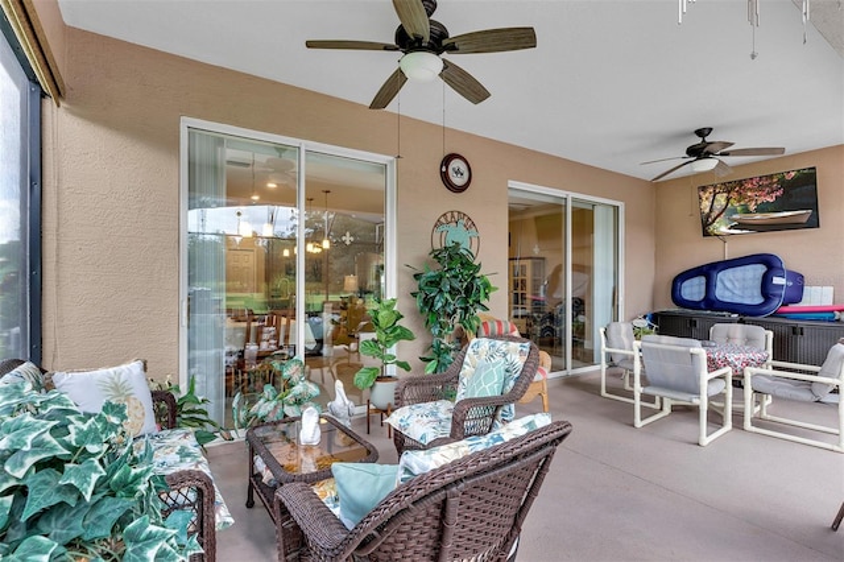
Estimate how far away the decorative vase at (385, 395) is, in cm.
371.7
